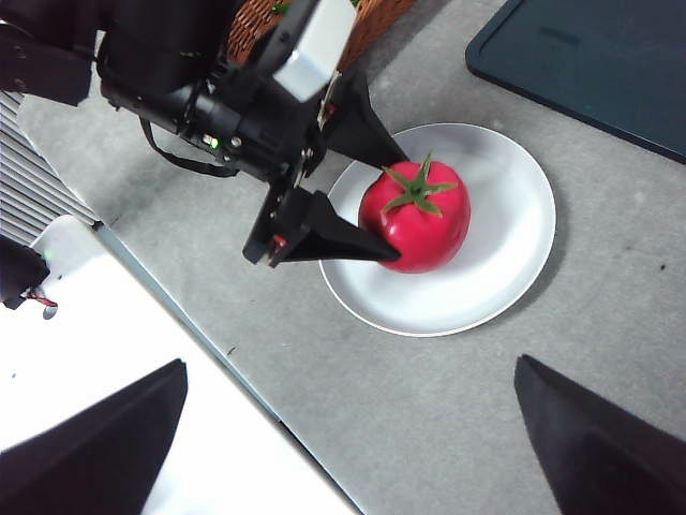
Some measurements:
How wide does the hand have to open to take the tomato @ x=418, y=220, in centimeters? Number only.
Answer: 7
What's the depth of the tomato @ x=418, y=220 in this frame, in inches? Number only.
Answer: 13
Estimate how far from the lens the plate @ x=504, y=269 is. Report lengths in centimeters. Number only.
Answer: 36
